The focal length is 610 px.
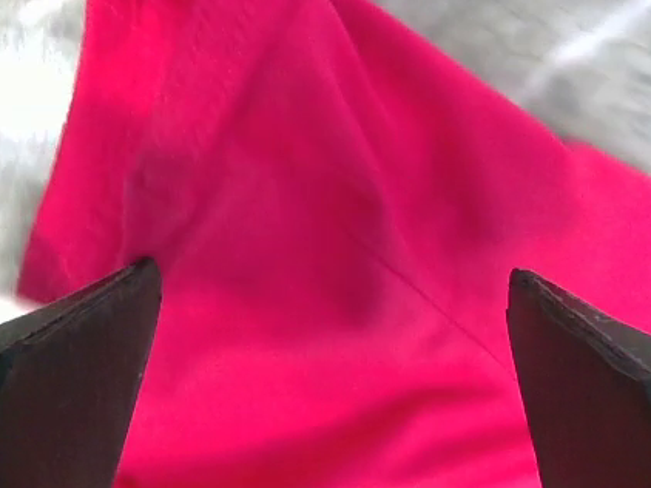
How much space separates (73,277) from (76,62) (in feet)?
0.195

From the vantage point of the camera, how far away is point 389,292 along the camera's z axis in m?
0.191

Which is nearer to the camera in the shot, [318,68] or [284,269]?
[318,68]

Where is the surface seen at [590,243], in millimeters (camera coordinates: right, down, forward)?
(89, 0, 199)

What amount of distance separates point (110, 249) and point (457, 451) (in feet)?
0.459

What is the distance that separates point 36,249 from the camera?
0.172 metres

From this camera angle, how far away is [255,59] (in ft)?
0.496

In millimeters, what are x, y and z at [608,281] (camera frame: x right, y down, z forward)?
(100, 13, 208)

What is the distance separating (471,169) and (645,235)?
7.5cm

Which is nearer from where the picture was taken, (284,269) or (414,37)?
(414,37)

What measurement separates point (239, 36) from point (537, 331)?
3.86 inches

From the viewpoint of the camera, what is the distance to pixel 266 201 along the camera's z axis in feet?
0.568

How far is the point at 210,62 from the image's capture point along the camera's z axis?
0.150m

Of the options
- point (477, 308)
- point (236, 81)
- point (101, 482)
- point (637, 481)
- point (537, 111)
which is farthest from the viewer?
point (477, 308)

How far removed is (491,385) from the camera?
0.701 feet

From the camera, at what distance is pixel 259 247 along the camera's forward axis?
0.179 metres

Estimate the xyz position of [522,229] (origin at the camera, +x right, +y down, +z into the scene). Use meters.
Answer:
(0.063, -0.005, 0.190)

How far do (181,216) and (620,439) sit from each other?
121 mm

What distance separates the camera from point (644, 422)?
7.8 centimetres

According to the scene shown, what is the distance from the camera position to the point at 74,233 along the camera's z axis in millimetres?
169

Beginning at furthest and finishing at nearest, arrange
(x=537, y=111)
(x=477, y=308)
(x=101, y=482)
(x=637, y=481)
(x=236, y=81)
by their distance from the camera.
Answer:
(x=477, y=308), (x=537, y=111), (x=236, y=81), (x=101, y=482), (x=637, y=481)

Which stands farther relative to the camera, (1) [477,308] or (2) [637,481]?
(1) [477,308]

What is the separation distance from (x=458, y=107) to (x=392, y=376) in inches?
3.63
